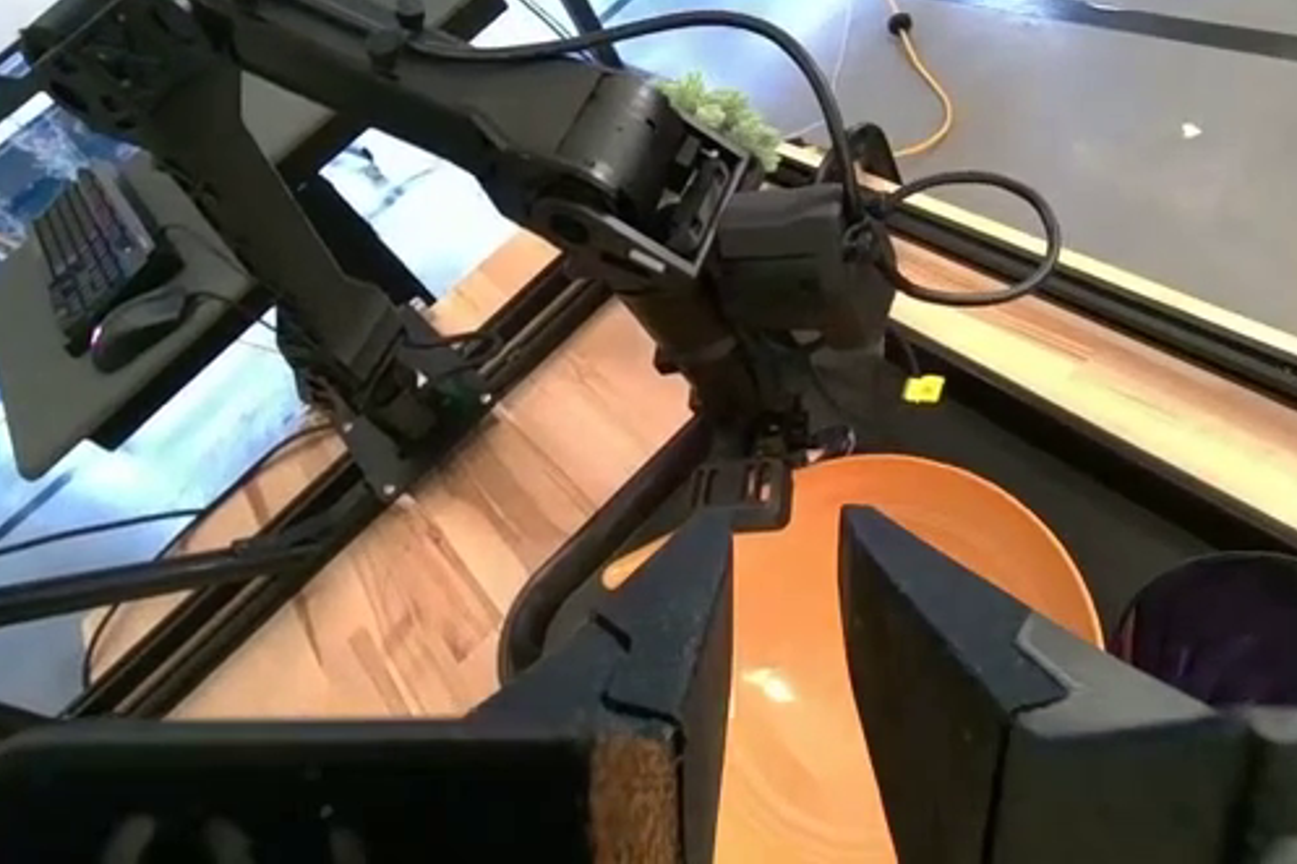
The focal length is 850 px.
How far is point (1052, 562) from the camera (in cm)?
43.7
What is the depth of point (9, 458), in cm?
282.2
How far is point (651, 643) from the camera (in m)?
0.068
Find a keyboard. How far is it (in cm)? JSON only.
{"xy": [113, 262], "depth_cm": 98.1}
